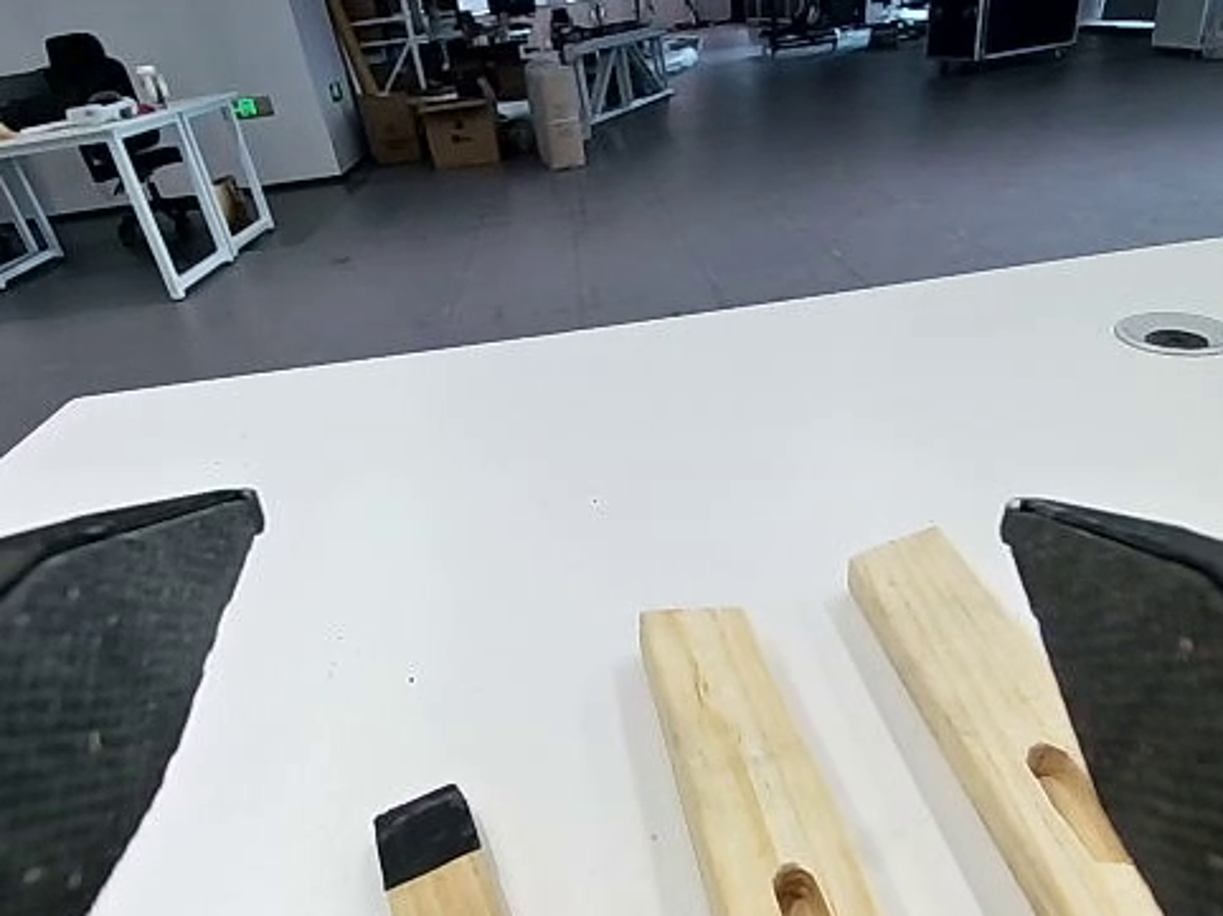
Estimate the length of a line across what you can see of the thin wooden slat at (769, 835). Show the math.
Physical size ≈ 3.5 cm
Edge pixels: (700, 863), (832, 810)
Size in the image = sqrt((832 - 700)^2 + (863 - 810)^2) = 142 px
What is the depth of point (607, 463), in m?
0.39
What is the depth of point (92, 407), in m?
0.51
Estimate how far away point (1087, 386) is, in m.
0.39
